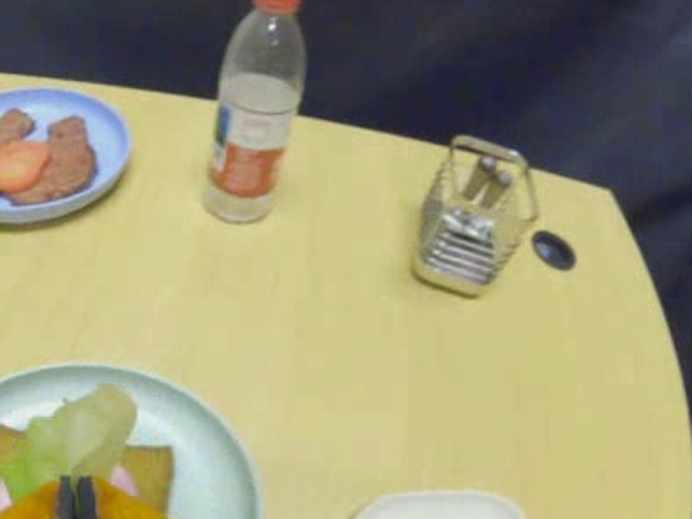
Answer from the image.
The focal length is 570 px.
How much distance separates the camera from the point at <475, 186>, in inches? No need to be exact.
=> 16 in
How far does the camera sit from the point at <332, 380>, in inches? No need to be exact.
=> 16 in
How far from the camera would you say the point at <6, 380> is, in inches? No need to be exact.
=> 11 in
what is distance of the point at <15, 166> to the camera
Give it in inches. No need to be exact.
=> 16 in
Does the camera see the point at <380, 258> at a greater distance than the point at <526, 451>? (yes/no)
=> Yes
